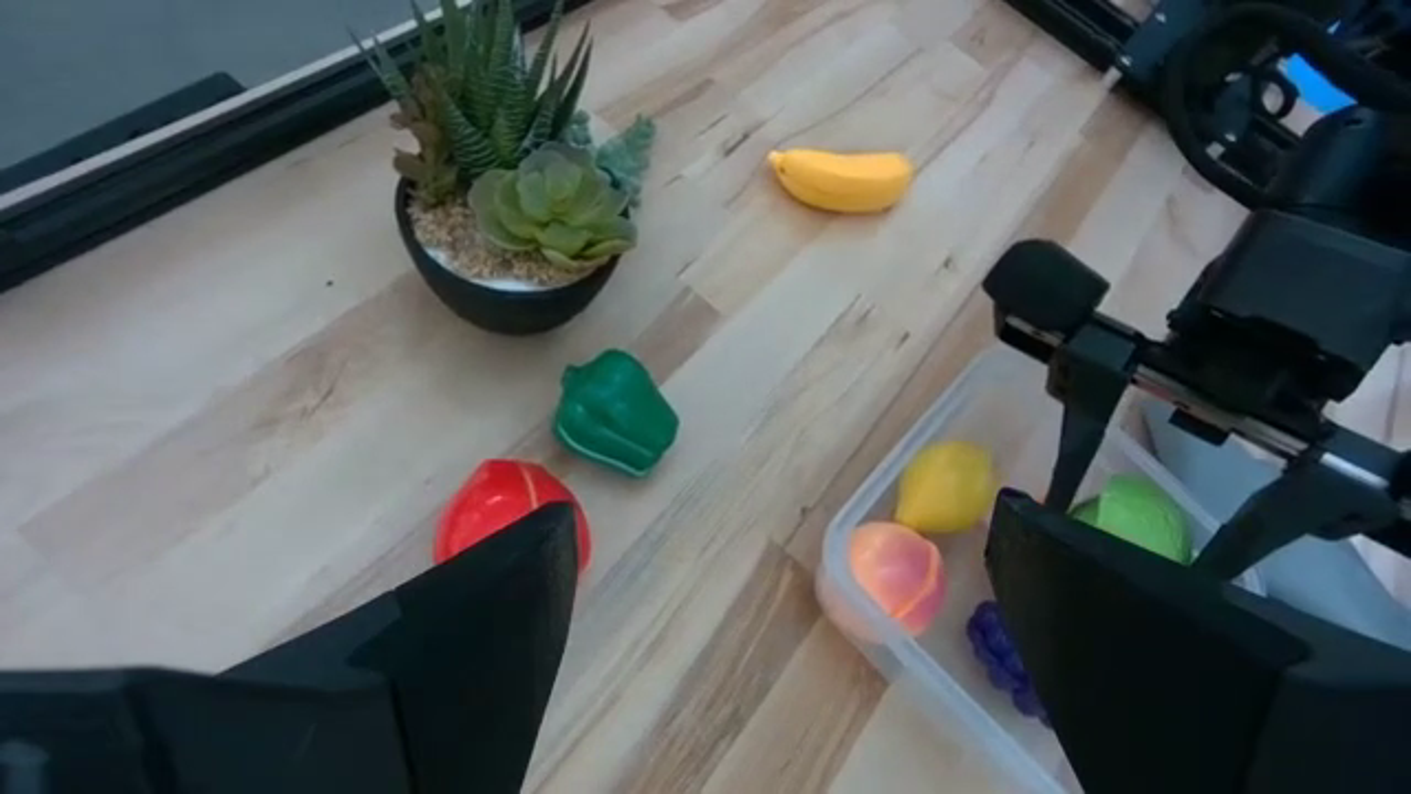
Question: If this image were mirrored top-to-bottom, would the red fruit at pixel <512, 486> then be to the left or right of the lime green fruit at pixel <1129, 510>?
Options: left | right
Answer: left

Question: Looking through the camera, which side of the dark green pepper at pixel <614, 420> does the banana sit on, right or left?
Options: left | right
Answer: right

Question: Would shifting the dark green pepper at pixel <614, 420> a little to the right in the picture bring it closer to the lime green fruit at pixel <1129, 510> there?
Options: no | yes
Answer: yes

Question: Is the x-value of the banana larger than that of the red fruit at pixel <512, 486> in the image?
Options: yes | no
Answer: yes

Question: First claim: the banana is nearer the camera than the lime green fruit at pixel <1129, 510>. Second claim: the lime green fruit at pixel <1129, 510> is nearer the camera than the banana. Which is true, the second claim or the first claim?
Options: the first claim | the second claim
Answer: the second claim

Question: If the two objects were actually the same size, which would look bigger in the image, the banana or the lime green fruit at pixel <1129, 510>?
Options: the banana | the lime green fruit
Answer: the lime green fruit

